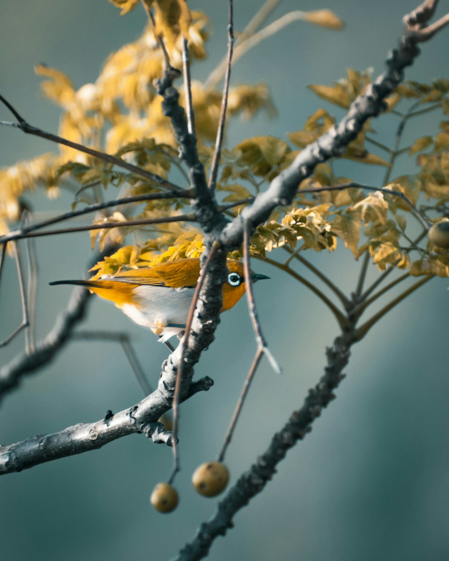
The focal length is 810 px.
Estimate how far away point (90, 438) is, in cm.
48.9
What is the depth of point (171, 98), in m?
0.355
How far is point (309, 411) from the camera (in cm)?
44.5
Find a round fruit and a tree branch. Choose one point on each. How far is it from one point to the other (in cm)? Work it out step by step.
Round fruit: pixel (210, 478), depth ≈ 34.5 cm
Tree branch: pixel (325, 143), depth ≈ 33.6 cm
Gap in the image plane ≈ 14.9 cm
Depth gap = 34.5 - 33.6 = 0.9 cm
Total distance = √(gap in the image plane² + depth gap²) = √(14.9² + 0.9²) = 14.9 cm
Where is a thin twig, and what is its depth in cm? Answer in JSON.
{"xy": [182, 356], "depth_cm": 32.5}
